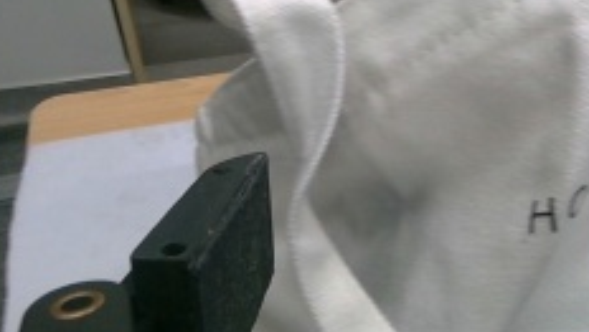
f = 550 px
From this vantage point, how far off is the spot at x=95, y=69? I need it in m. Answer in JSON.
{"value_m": 1.508}

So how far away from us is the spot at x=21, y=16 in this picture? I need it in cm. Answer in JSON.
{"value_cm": 137.5}

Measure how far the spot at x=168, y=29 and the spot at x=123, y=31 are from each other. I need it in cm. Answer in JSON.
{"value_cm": 41.0}

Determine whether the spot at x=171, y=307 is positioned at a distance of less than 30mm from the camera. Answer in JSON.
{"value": false}

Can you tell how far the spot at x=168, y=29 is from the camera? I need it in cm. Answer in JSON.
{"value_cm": 186.6}

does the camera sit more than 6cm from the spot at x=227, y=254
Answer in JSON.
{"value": true}

